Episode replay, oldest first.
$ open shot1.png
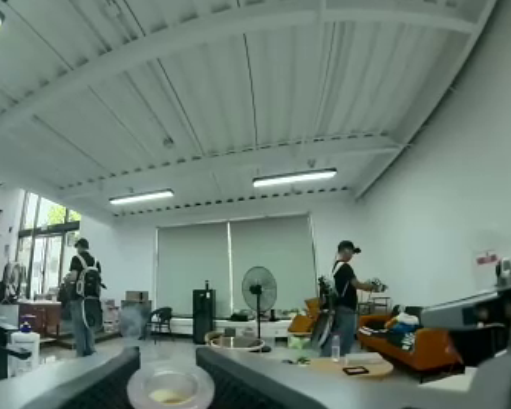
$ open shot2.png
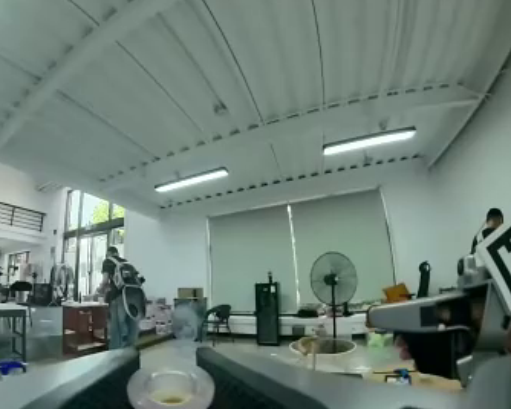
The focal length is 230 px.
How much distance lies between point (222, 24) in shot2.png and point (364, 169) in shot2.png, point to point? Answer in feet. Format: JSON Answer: {"result_ft": 13.0}
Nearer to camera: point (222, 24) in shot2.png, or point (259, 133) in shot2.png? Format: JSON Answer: {"result": "point (222, 24) in shot2.png"}
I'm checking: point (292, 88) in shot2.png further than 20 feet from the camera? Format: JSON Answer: {"result": false}
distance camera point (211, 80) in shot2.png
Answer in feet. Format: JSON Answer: {"result_ft": 7.4}
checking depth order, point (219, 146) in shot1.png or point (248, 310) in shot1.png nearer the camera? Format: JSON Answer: {"result": "point (219, 146) in shot1.png"}
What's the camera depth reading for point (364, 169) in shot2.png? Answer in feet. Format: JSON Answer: {"result_ft": 15.8}
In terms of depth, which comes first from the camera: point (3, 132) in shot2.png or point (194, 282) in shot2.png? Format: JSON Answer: {"result": "point (3, 132) in shot2.png"}
